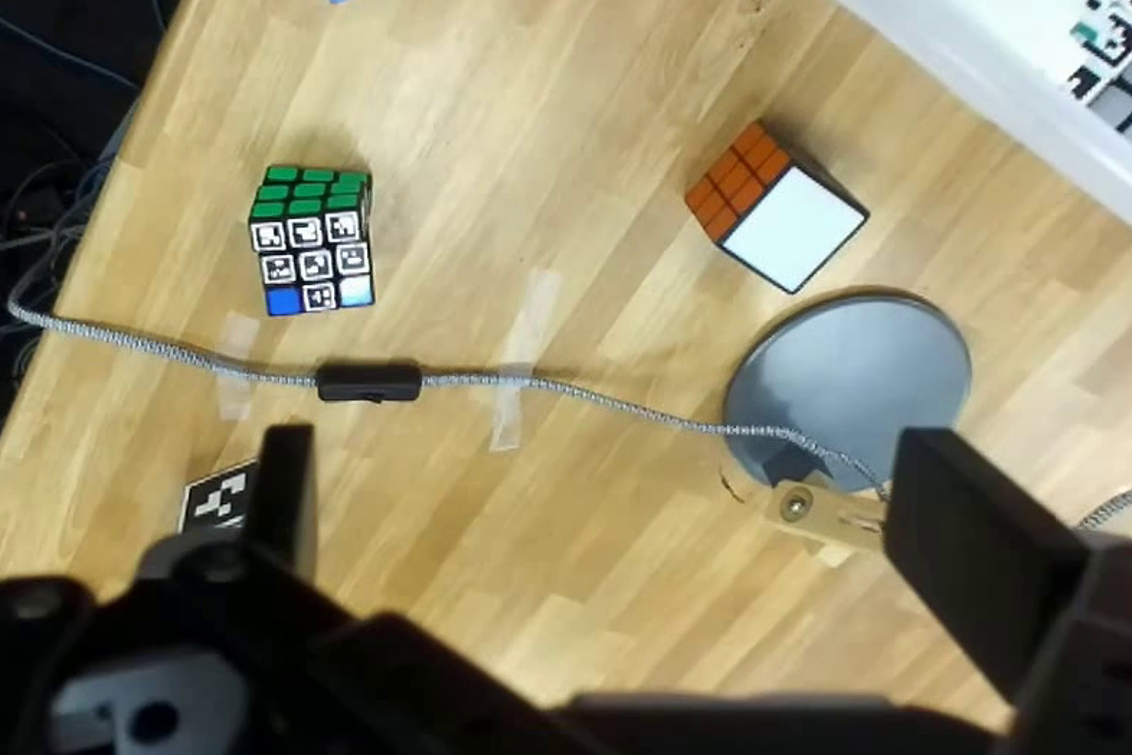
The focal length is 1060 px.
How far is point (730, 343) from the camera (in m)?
0.627
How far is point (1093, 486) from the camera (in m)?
0.707
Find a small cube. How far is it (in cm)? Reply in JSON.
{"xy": [772, 211], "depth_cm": 52.0}
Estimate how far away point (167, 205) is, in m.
0.565
